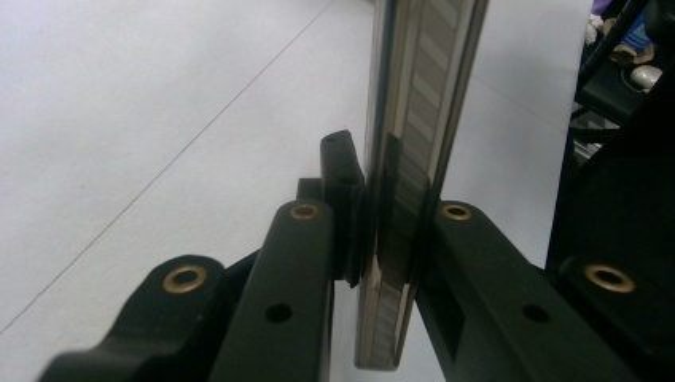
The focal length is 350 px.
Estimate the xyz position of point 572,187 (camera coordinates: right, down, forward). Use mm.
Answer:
(176, -3, 258)

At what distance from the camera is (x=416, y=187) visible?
7.2cm

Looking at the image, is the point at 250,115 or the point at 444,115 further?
the point at 250,115

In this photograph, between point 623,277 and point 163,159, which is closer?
point 623,277

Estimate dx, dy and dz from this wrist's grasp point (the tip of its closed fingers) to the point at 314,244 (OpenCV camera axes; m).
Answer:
(-0.009, 0.015, -0.038)

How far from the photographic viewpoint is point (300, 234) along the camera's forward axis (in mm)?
73

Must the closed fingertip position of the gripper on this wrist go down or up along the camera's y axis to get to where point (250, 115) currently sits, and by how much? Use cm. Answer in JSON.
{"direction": "up", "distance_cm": 3.8}

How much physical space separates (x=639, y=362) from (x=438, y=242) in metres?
0.037

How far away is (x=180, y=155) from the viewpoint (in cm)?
17.2

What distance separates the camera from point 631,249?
22.2 cm

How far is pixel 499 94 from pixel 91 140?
0.848ft

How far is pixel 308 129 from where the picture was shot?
0.647 ft

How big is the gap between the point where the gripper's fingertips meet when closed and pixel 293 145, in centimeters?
9.0

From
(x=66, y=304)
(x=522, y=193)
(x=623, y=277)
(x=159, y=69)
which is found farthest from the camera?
(x=522, y=193)

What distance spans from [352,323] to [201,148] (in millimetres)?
114

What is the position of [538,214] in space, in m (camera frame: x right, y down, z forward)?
(0.125, 0.014, 0.214)

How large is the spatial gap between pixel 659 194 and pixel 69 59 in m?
0.384

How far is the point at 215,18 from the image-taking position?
0.219 m

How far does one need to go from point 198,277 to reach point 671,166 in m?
0.342

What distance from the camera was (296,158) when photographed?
188mm

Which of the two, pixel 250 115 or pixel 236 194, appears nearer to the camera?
pixel 236 194

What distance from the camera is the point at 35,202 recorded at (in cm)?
14.7

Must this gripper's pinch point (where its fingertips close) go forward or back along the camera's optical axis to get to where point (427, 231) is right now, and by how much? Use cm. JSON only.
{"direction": "back", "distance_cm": 2.8}

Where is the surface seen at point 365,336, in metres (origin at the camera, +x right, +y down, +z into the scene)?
(0.008, 0.042, 0.101)

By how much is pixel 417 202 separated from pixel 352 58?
18.2cm

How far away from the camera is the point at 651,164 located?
265mm

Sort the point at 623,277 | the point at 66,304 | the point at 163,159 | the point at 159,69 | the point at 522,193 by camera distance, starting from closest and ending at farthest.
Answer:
the point at 623,277
the point at 66,304
the point at 163,159
the point at 159,69
the point at 522,193
